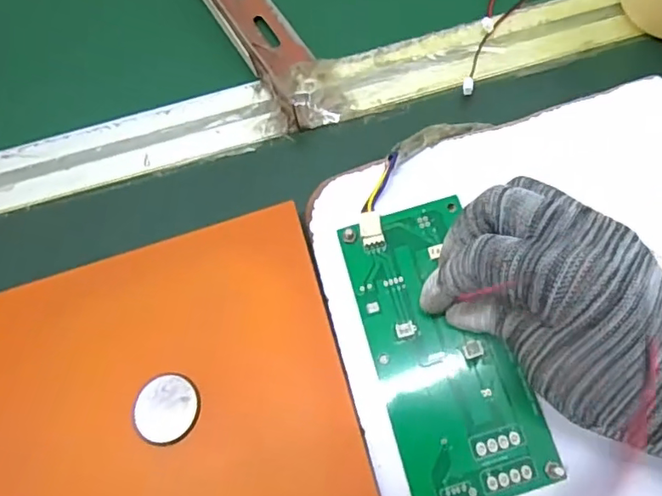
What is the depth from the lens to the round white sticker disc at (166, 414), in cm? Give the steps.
Edge pixels: (167, 373), (166, 445)
Actual span across the line of sight ~ 3.2 cm
Apparent span = sqrt((167 - 166)**2 + (445 - 373)**2) = 72 px
Focal length ~ 570 px
Distance = focal length * actual span / apparent span = 570 * 3.2 / 72 = 25.3 cm
